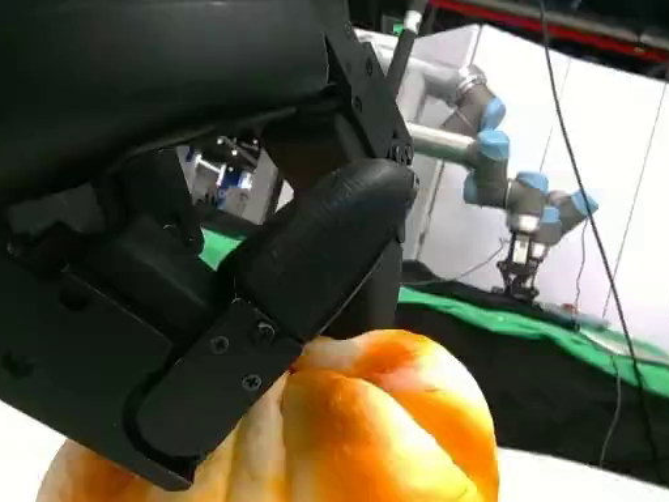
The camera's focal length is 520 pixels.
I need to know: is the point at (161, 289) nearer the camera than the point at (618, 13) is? Yes.
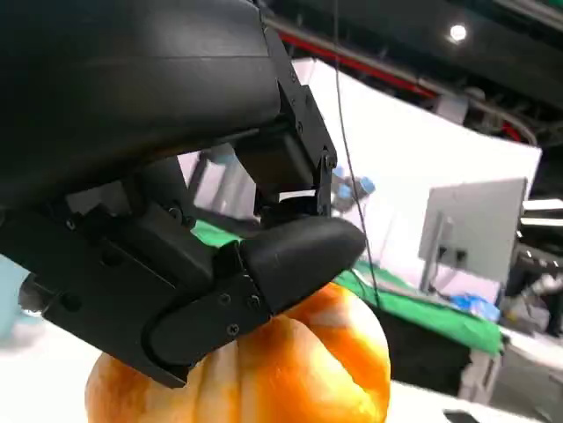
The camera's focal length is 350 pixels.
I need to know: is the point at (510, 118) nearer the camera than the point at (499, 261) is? No.
